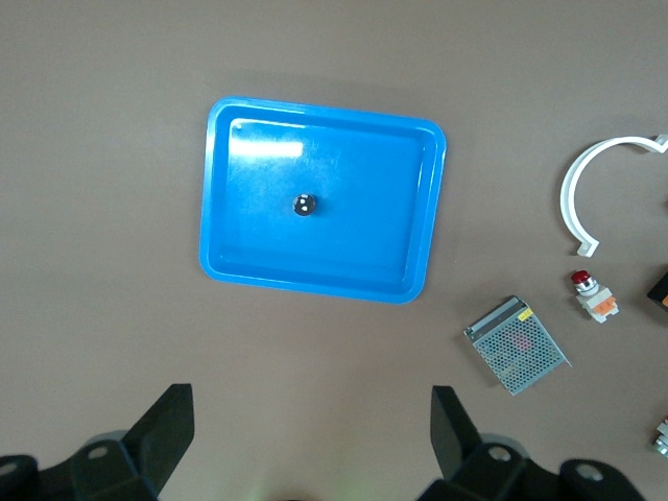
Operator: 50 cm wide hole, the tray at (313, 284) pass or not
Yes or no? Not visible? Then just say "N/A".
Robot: Yes.
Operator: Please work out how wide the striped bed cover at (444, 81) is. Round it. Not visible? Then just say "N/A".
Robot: N/A
